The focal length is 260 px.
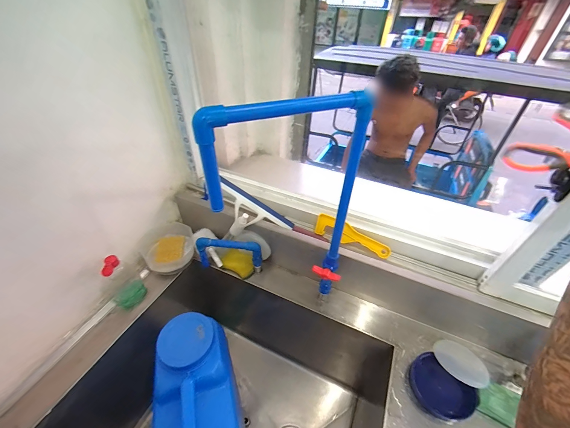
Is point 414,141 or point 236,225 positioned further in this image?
point 414,141

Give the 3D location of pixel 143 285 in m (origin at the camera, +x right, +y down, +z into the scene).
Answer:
(-0.382, 0.191, 0.700)

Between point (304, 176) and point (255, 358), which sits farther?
point (304, 176)

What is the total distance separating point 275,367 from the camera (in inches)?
38.76

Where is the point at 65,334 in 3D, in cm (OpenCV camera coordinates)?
(-49.4, 27.2, 58.5)

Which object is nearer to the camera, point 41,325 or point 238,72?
point 41,325

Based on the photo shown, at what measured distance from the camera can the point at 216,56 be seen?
2.520 feet

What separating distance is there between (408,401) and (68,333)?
30.02 inches

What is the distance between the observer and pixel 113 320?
649mm

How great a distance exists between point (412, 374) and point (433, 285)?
0.679 feet

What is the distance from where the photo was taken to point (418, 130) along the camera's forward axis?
1871 mm

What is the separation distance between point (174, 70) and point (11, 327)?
62.9 centimetres

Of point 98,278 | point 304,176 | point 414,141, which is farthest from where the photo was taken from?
point 414,141

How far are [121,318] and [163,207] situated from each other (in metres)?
0.325

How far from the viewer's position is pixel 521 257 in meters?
0.516

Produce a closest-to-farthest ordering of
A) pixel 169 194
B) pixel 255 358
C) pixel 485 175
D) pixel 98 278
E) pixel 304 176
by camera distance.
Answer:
pixel 98 278 < pixel 169 194 < pixel 255 358 < pixel 304 176 < pixel 485 175

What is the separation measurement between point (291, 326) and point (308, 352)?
0.129 m

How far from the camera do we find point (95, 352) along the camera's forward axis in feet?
1.921

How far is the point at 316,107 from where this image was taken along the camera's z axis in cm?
36.0

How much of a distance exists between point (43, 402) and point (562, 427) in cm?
78.6

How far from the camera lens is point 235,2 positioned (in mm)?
741

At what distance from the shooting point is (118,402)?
28.93 inches

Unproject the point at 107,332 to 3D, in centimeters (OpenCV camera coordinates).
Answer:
(-42.8, 28.4, 62.6)
